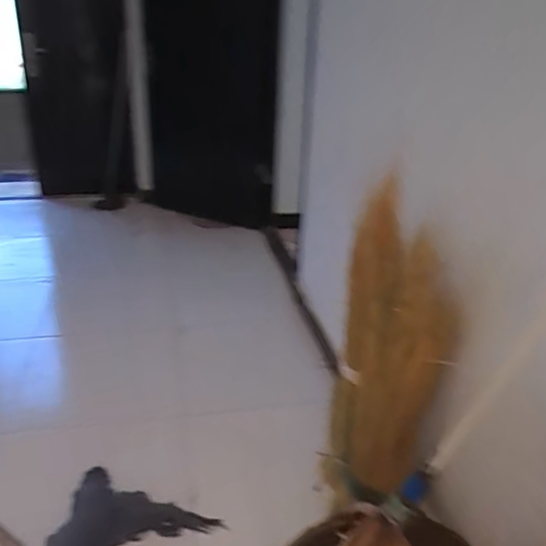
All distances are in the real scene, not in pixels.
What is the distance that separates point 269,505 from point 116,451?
1.822 feet

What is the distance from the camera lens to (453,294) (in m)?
1.09

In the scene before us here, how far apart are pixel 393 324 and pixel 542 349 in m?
0.36

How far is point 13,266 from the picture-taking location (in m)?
2.27

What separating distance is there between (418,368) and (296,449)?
84.8 centimetres

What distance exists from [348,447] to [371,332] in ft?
1.12

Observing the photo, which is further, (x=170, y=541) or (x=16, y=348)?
(x=16, y=348)

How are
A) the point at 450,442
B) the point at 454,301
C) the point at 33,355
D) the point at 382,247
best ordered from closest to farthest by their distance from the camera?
the point at 450,442, the point at 454,301, the point at 382,247, the point at 33,355

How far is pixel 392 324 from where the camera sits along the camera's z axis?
3.958ft

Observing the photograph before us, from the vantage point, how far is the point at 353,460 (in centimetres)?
139.5

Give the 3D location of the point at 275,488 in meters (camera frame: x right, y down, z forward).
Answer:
(0.008, 0.745, 1.885)

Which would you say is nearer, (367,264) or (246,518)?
(367,264)

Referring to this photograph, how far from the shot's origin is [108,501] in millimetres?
1477

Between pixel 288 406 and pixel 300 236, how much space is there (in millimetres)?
1285

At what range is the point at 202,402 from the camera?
1.88 m

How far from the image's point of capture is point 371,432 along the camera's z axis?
4.287 ft

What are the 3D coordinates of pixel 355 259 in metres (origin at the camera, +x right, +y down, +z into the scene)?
(0.215, -0.035, 1.428)

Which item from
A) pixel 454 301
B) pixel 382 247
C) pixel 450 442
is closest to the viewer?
pixel 450 442

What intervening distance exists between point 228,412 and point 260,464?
0.685ft

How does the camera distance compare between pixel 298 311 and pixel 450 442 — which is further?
pixel 298 311

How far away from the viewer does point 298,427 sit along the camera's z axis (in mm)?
1886

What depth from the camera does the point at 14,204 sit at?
2618mm

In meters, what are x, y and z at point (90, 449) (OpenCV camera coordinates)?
(-0.605, 0.584, 1.808)
